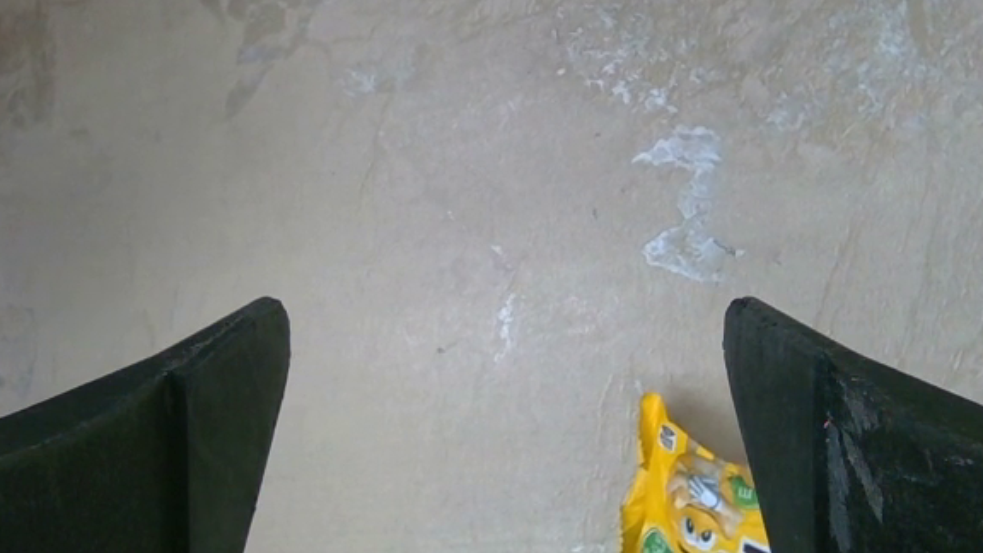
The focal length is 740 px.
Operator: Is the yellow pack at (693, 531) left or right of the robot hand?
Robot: right
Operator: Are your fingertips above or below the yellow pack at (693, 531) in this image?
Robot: above
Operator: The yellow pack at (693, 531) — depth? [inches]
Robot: 10.0
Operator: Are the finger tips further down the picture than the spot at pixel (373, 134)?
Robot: yes
